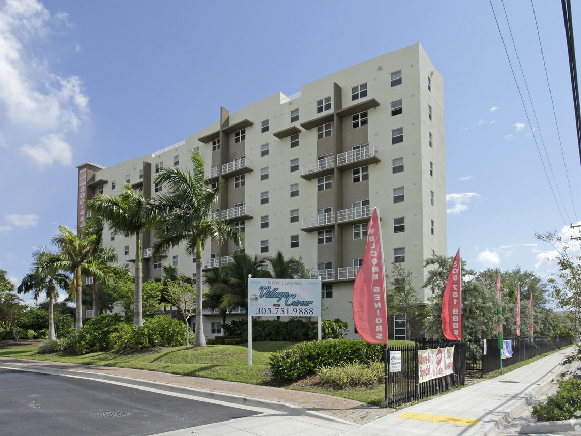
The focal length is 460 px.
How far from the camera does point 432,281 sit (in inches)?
1048

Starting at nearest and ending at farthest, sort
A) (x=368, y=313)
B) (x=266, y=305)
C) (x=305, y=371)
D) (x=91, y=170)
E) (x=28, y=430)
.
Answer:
(x=28, y=430)
(x=368, y=313)
(x=305, y=371)
(x=266, y=305)
(x=91, y=170)

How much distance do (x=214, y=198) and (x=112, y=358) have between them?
9.22 m

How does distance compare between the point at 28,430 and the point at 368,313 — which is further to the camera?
the point at 368,313

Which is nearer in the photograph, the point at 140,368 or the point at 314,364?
the point at 314,364

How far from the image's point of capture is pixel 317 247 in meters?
40.3

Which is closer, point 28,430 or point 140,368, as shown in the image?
point 28,430

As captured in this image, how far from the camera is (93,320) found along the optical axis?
27.5 m

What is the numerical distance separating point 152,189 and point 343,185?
28284mm

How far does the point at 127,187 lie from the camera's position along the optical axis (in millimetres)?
24614

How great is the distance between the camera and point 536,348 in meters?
34.3

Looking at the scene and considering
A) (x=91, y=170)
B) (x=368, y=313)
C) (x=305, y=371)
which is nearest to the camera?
(x=368, y=313)

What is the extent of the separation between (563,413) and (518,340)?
18.6m

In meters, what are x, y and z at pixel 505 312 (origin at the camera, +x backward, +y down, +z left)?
(-25.76, 5.29, -12.03)

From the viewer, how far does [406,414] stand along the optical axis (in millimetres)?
9999

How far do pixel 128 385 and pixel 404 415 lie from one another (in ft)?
29.7

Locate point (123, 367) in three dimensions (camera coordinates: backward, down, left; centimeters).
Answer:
(-1940, 628, 703)

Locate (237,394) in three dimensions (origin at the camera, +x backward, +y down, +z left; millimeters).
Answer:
(-12150, 4643, 1387)

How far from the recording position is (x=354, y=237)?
127ft

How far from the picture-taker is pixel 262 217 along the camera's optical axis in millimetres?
45189

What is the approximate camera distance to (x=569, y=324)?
12.1 m

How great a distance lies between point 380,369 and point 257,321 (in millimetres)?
23440

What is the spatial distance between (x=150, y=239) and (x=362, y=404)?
49.6 meters
